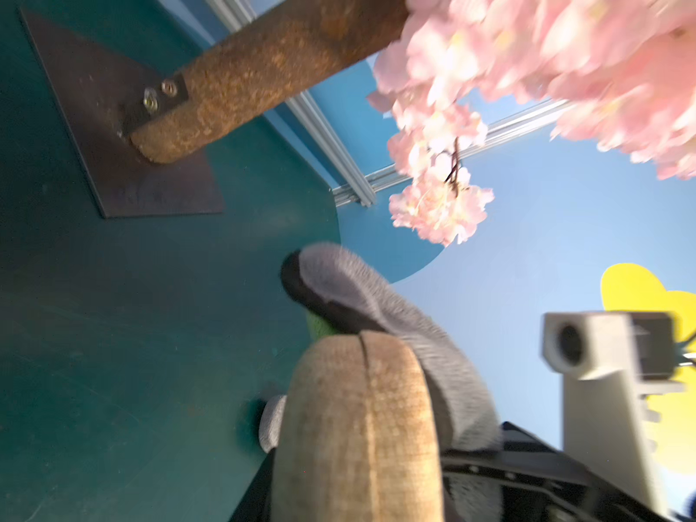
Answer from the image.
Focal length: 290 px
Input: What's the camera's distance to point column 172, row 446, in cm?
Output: 22.3 cm
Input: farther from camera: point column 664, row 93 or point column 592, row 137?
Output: point column 592, row 137
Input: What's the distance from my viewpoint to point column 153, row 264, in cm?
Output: 25.1 cm
